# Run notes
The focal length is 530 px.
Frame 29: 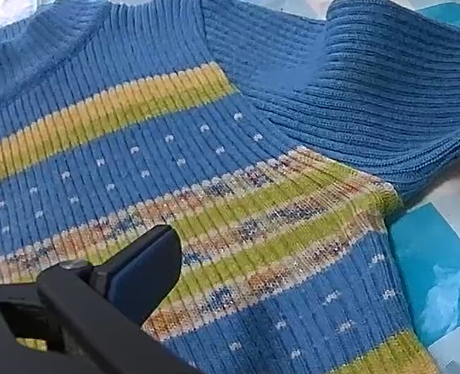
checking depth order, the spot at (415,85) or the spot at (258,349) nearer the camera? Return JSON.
{"result": "spot at (258,349)"}

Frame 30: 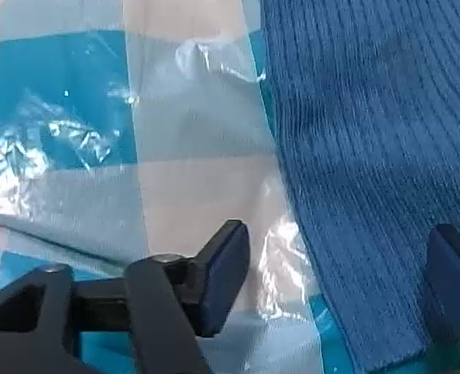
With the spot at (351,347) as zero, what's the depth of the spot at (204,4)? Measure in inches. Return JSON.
{"result_in": 1.5}

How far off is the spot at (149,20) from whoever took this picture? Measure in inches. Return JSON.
{"result_in": 8.2}

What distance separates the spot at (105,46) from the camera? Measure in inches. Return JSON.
{"result_in": 7.8}

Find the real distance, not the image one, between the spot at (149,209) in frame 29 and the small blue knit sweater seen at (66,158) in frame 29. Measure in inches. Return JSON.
{"result_in": 2.1}

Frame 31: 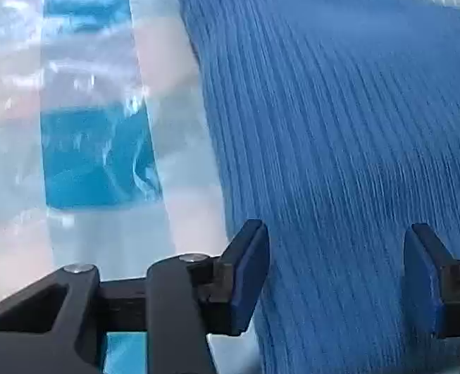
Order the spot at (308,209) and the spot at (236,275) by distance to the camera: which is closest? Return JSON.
{"result": "spot at (236,275)"}

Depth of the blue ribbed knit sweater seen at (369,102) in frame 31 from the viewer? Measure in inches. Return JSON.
{"result_in": 7.7}

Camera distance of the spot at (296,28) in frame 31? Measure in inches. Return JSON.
{"result_in": 8.8}

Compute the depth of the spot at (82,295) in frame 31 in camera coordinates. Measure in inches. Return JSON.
{"result_in": 3.6}

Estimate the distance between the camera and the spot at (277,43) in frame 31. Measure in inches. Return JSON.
{"result_in": 8.6}

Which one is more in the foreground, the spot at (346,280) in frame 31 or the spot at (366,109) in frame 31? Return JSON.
{"result": "spot at (346,280) in frame 31"}

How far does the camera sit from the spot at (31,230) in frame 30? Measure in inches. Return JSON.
{"result_in": 6.7}

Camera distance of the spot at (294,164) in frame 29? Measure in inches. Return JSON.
{"result_in": 8.7}

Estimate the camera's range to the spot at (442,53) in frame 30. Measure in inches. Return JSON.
{"result_in": 7.8}

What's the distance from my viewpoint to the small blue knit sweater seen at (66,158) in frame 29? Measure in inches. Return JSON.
{"result_in": 9.8}

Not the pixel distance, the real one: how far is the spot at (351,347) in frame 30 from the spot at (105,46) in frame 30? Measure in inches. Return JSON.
{"result_in": 5.7}

